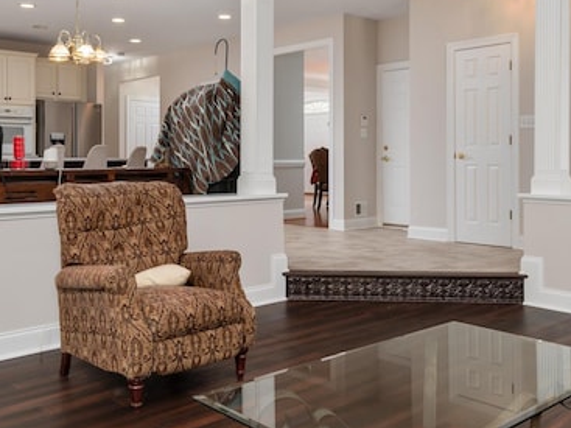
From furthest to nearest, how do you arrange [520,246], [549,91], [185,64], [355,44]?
[185,64] > [355,44] > [520,246] > [549,91]

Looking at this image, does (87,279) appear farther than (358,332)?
No

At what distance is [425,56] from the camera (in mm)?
6908

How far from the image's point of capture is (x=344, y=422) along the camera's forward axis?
1765mm

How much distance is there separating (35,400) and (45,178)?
1595 millimetres

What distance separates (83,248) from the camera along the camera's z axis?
3.06 meters

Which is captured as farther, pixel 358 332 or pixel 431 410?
pixel 358 332

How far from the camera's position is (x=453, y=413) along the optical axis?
184 centimetres

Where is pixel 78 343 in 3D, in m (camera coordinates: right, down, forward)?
(-0.95, 0.59, 2.97)

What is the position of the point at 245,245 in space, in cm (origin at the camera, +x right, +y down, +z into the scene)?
(-29, 22, 464)

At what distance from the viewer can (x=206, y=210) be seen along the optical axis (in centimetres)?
437

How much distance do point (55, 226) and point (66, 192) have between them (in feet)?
2.08

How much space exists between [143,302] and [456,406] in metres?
1.40

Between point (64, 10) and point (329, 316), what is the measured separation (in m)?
5.00

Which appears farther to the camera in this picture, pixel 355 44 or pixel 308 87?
pixel 308 87

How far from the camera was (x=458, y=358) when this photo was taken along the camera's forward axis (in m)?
2.36

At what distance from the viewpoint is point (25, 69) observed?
8.60 m

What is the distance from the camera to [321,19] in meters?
7.65

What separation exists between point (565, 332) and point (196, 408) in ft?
8.01

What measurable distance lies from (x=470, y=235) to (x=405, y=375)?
4752 millimetres

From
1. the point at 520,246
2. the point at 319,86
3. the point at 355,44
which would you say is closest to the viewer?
the point at 520,246

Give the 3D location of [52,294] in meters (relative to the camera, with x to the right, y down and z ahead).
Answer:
(-1.30, 0.45, 3.59)

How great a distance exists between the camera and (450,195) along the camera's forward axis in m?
6.79
